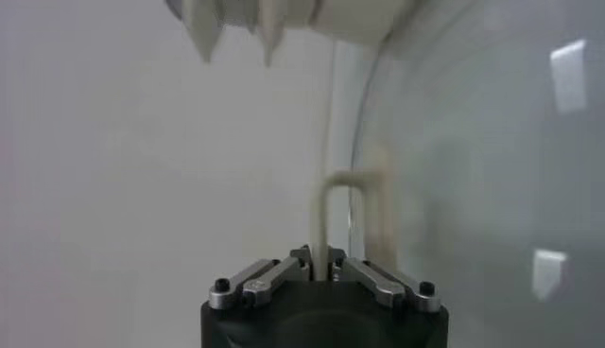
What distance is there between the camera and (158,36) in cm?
57.4

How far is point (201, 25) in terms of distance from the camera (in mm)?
243

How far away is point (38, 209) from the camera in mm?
536

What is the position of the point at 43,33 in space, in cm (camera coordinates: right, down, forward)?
(-47.2, -25.6, 55.7)

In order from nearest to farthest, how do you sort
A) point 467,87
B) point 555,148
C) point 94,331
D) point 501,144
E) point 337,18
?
1. point 555,148
2. point 501,144
3. point 467,87
4. point 337,18
5. point 94,331

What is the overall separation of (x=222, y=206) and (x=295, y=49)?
12.90 inches

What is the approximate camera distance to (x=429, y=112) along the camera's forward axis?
252 millimetres

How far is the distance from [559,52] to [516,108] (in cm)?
3.1

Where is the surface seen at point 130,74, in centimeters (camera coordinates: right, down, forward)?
(-31.7, -18.5, 56.5)

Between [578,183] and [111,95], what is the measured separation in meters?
0.651

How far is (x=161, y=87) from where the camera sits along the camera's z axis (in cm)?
56.9

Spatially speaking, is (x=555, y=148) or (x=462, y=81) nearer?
(x=555, y=148)

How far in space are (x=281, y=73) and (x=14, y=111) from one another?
1.563ft

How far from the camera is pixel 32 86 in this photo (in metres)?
0.549

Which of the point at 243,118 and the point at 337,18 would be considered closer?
the point at 337,18

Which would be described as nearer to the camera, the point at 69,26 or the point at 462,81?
the point at 462,81

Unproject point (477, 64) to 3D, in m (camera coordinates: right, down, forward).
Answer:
(0.113, -0.071, 0.200)

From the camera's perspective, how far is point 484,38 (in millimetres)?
195

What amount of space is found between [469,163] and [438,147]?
0.140ft

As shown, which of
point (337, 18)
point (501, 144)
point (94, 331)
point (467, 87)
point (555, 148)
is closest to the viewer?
point (555, 148)

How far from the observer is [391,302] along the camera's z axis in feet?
0.481

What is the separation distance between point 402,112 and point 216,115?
0.381m

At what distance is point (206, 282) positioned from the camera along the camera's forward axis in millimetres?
556
